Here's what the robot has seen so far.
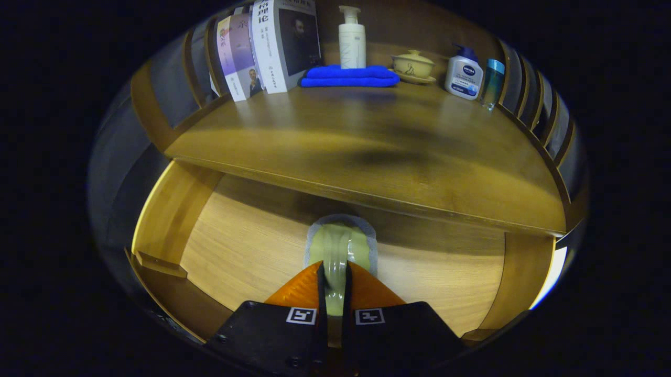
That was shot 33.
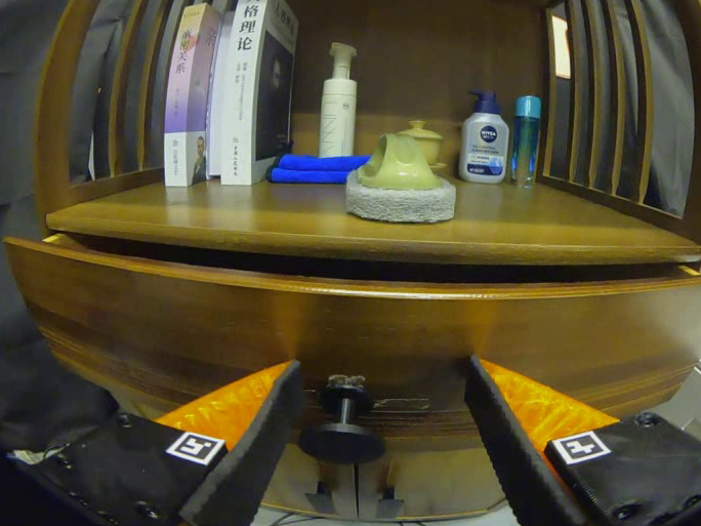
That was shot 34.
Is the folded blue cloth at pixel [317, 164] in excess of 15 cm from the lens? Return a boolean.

True

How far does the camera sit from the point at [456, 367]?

13.7 cm.

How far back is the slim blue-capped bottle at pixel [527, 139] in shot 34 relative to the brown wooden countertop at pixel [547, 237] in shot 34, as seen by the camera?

18.7 cm.

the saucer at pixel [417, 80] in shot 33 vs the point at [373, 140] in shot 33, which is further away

The saucer at pixel [417, 80] in shot 33.

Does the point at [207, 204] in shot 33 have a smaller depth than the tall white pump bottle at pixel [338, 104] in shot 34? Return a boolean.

True

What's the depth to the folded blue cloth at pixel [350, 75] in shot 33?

17.2 cm.

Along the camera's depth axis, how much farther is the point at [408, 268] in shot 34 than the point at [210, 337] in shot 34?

2.9 cm.

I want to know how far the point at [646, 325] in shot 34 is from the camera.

12.3 cm.

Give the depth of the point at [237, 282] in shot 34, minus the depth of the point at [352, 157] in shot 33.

2.7 cm.

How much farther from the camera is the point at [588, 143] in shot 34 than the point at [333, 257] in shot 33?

17.5 cm.

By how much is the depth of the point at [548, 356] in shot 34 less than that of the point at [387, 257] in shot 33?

4.6 cm.

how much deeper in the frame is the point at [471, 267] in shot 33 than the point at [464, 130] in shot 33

3.6 cm.

